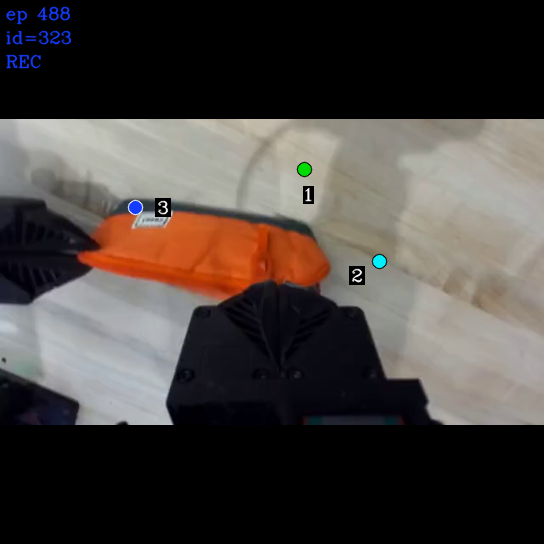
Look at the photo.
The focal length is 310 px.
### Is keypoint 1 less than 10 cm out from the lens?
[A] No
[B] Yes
[A]

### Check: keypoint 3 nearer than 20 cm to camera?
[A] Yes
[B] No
[B]

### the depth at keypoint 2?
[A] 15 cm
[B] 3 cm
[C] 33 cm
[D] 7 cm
[C]

